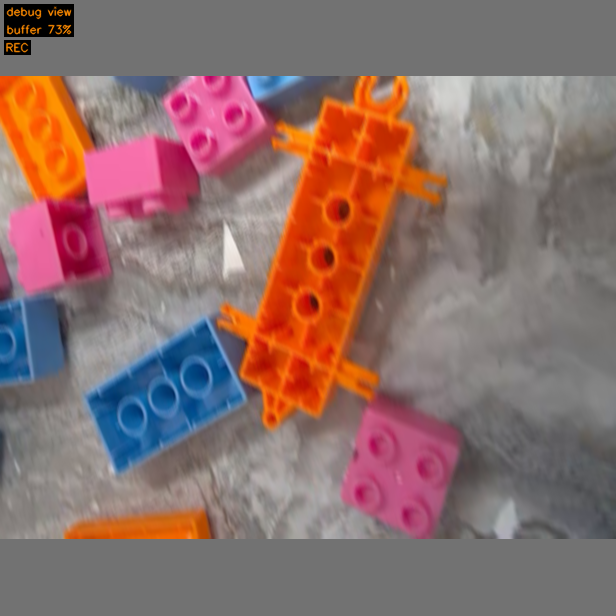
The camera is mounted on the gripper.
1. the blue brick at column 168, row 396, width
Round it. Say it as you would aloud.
Three centimetres
